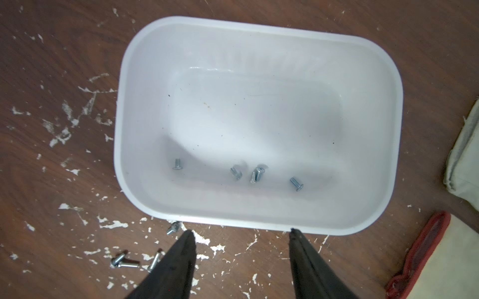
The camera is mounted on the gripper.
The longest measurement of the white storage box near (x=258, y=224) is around 245 mm.
